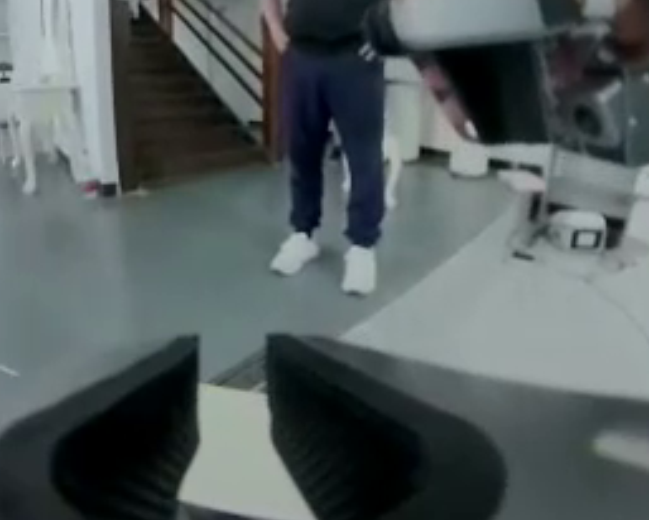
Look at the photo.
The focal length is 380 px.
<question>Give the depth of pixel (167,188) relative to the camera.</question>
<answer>I'd say 235 cm.</answer>
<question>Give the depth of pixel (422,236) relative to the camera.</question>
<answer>I'd say 202 cm.</answer>
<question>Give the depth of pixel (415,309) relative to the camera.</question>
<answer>I'd say 162 cm.</answer>
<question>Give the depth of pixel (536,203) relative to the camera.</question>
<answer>I'd say 289 cm.</answer>
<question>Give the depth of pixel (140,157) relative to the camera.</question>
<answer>I'd say 235 cm.</answer>
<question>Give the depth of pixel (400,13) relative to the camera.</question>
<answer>I'd say 13 cm.</answer>
